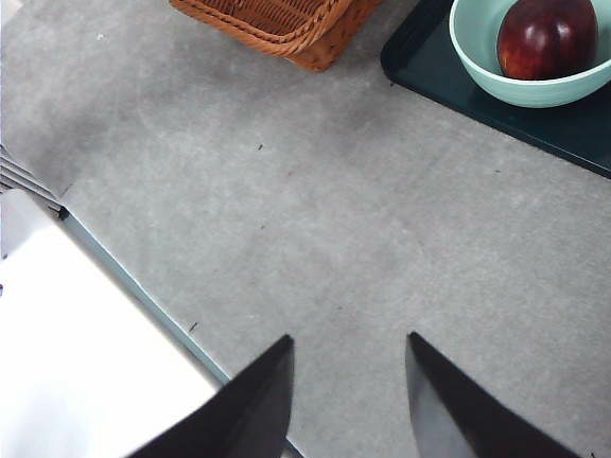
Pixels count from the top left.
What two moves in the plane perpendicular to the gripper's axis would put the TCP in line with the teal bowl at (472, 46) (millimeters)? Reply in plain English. To line the gripper up with the teal bowl at (472, 46) in its own frame, it should move 86 mm right and 74 mm up.
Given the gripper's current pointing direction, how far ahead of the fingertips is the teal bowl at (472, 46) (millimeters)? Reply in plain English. Along the tool axis, the teal bowl sits beyond the tool tip by 254 mm.
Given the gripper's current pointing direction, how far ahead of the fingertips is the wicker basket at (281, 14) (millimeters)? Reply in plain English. Along the tool axis, the wicker basket sits beyond the tool tip by 395 mm.
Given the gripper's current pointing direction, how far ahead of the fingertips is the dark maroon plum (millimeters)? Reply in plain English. Along the tool axis, the dark maroon plum sits beyond the tool tip by 211 mm.
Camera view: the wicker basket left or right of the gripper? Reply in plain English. To grasp the wicker basket, the jaws have to slide left.
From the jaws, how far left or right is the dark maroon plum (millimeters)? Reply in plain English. With respect to the gripper tips, the lateral displacement of the dark maroon plum is 121 mm right.
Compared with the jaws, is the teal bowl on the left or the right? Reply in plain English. Relative to the gripper, the teal bowl is on the right.
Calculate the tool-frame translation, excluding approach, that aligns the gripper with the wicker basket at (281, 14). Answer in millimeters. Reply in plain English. The in-plane displacement from the gripper axis to the wicker basket at (281, 14) amounts to 63 mm left and 102 mm up.
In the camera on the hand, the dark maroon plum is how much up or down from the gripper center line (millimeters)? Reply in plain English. The gripper's vertical error to the dark maroon plum, expressed in its own frame, is 81 mm up.
